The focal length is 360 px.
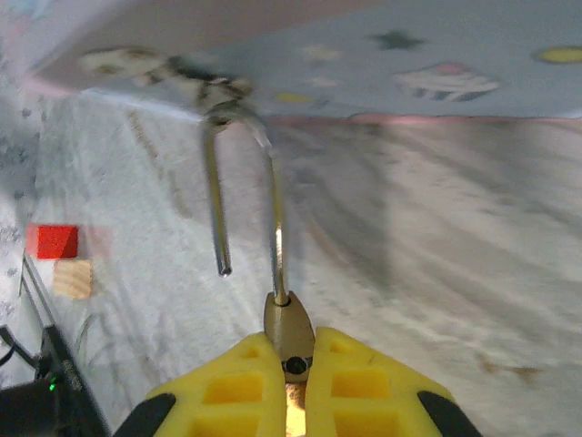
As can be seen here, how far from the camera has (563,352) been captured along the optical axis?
0.229ft

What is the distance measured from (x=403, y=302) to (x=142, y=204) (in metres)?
0.176

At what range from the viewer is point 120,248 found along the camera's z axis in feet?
0.793

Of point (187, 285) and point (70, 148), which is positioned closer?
point (187, 285)

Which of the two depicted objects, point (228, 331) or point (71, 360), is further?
point (71, 360)

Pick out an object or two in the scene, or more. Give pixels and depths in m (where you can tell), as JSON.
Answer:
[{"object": "silvery shackle", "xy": [275, 182]}, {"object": "padlock", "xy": [289, 322], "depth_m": 0.093}, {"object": "pastel tin", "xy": [409, 55]}]

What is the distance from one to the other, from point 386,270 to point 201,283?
98 mm

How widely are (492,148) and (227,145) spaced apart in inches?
4.19

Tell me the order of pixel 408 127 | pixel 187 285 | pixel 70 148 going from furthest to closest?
pixel 70 148 → pixel 187 285 → pixel 408 127

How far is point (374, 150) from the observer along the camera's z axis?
0.336 ft

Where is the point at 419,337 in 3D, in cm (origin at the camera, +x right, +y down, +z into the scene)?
(3.3, 3.0, 9.1)

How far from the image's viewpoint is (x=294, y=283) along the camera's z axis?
0.406ft

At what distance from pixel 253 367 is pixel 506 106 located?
0.075m

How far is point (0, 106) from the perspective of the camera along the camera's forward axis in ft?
1.525

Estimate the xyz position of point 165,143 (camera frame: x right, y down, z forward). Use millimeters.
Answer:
(-71, -42, 198)

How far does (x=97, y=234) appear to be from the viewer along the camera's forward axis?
0.278 metres

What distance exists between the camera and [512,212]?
77 millimetres

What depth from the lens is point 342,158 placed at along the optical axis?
0.363 feet
